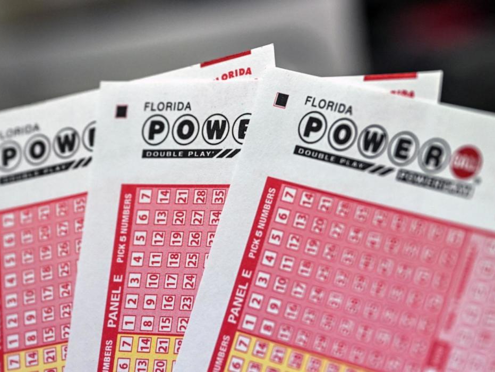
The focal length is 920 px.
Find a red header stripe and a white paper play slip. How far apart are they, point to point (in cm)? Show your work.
Red header stripe: at (390, 76), depth ≈ 22.2 cm
White paper play slip: at (403, 84), depth ≈ 22.2 cm
Offset across the image ≈ 0.4 cm
Depth offset = 22.2 - 22.2 = 0.0 cm
Total distance = sqrt(offset across the image^2 + depth offset^2) = sqrt(0.4^2 + 0.0^2) = 0.4 cm
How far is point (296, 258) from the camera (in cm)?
22.2
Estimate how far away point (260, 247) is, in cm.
22.5
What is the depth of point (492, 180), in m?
0.210
